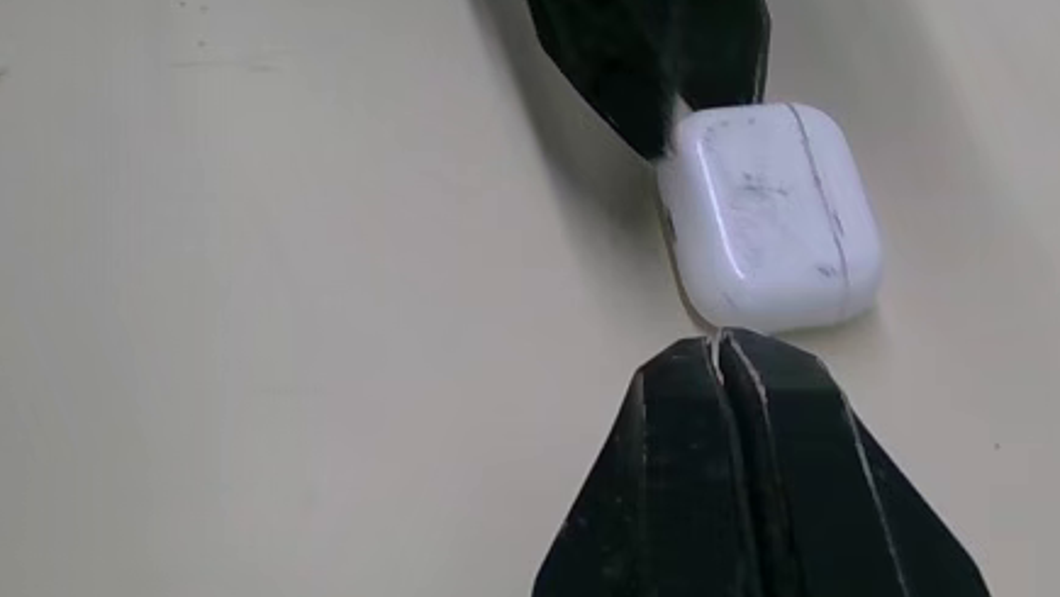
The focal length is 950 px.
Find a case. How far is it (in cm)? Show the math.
Location: (768, 213)
Edge pixels: (746, 105), (794, 329)
Apparent size = √((794 - 746)² + (329 - 105)²) = 229 px
Actual size ≈ 5.1 cm
Distance from the camera = focal length · actual size / apparent size = 950 · 5.1 / 229 = 21.2 cm
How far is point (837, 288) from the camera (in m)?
0.201
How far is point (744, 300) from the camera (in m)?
0.195
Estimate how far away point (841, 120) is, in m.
0.250
